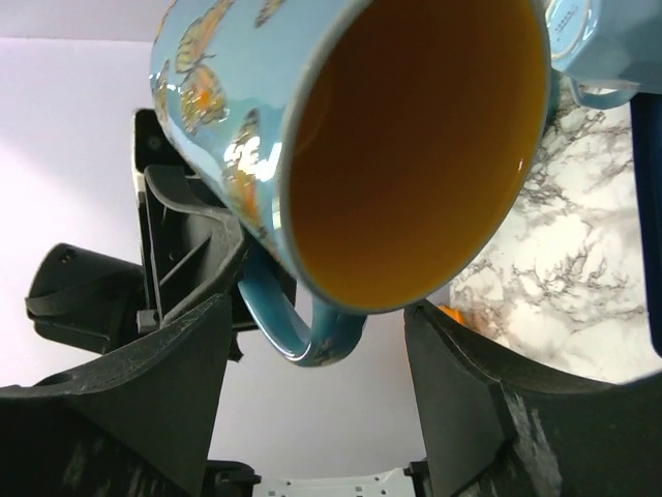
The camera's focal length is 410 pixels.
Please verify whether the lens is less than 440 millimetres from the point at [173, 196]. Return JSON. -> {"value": true}
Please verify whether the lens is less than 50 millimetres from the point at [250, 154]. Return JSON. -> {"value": false}
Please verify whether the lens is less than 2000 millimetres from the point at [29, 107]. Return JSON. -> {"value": true}
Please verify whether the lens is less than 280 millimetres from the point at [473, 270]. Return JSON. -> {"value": false}
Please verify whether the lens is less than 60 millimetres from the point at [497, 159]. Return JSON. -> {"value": false}
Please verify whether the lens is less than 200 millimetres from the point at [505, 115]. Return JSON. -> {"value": true}
